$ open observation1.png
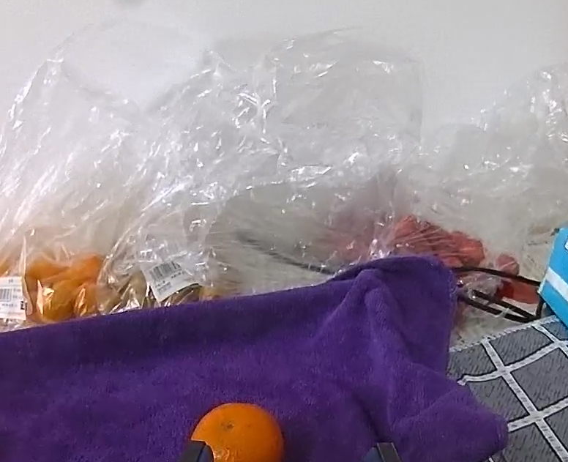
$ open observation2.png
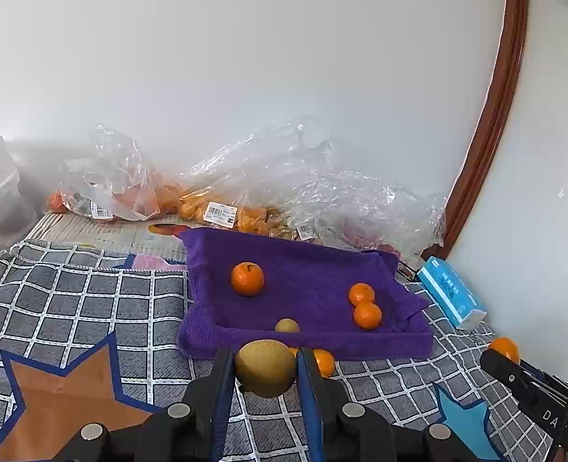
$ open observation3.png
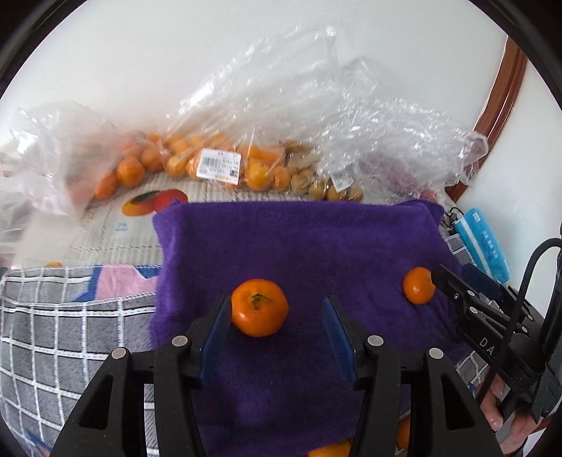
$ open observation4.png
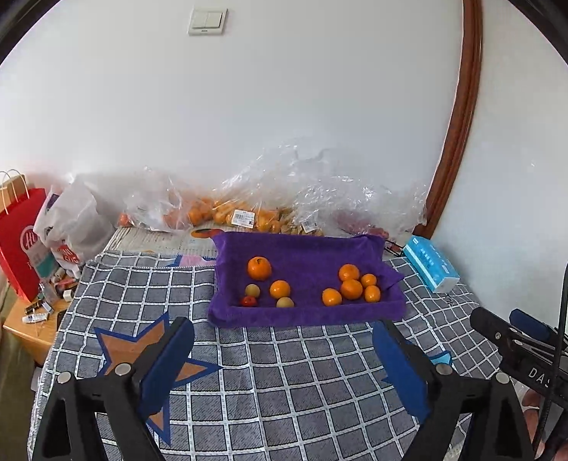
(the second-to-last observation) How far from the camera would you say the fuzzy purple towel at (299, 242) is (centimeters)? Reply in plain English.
The fuzzy purple towel at (299, 242) lies at roughly 21.8 centimeters from the camera.

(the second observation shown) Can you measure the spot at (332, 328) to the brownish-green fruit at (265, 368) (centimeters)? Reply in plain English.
Straight-line distance, the spot at (332, 328) to the brownish-green fruit at (265, 368): 27.5 centimeters.

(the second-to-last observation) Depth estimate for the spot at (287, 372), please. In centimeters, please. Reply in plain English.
The spot at (287, 372) sits 14.4 centimeters from the camera.

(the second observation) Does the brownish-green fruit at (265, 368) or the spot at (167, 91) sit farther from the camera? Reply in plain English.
Of the brownish-green fruit at (265, 368) and the spot at (167, 91), the camera is farther from the spot at (167, 91).

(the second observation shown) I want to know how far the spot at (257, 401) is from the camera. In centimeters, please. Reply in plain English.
The spot at (257, 401) sits 23.0 centimeters from the camera.

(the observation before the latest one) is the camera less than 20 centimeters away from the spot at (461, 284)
yes

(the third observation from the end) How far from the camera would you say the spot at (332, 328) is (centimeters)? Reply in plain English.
The spot at (332, 328) sits 35.6 centimeters from the camera.

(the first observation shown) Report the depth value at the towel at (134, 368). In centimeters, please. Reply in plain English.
The towel at (134, 368) is at a depth of 26.4 centimeters.

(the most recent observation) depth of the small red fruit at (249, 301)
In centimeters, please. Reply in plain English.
The small red fruit at (249, 301) lies at roughly 34.7 centimeters from the camera.

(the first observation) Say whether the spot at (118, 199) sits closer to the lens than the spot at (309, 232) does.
no

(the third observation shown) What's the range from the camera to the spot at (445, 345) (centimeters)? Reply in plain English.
Seen from the camera, the spot at (445, 345) lies at a depth of 17.5 centimeters.

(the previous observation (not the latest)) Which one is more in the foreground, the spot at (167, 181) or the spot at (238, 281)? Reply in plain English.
Between the spot at (167, 181) and the spot at (238, 281), the one closer to the camera is the spot at (238, 281).

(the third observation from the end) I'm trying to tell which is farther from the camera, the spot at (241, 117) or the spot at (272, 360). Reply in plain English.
Between the spot at (241, 117) and the spot at (272, 360), the greater distance from the camera belongs to the spot at (241, 117).

